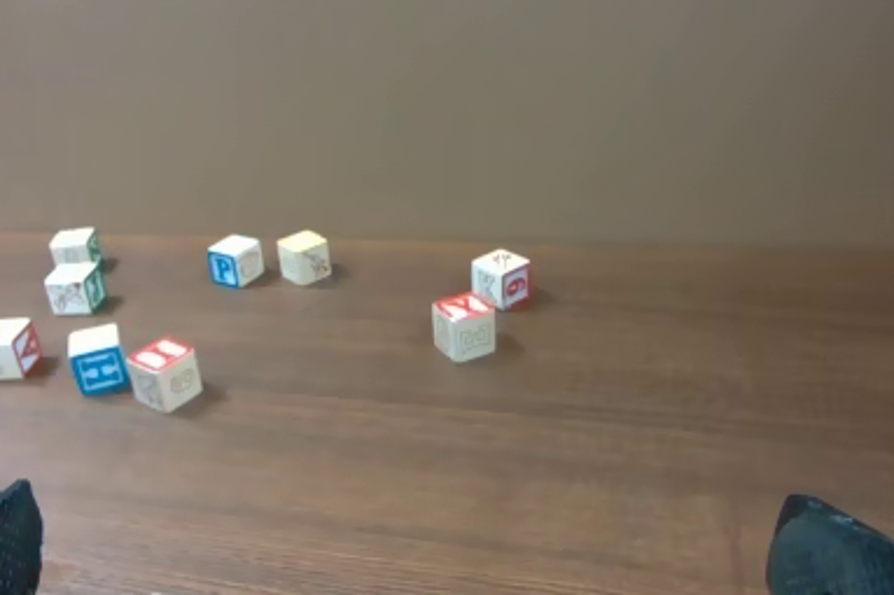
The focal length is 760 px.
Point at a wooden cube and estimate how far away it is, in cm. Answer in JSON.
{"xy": [463, 313], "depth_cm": 47.0}
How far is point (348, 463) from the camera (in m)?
0.395
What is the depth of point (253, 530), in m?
0.354
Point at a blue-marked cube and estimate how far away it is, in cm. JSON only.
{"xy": [99, 369], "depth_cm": 46.4}
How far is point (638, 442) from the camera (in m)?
0.394
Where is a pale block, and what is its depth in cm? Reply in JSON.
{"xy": [162, 362], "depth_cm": 44.0}
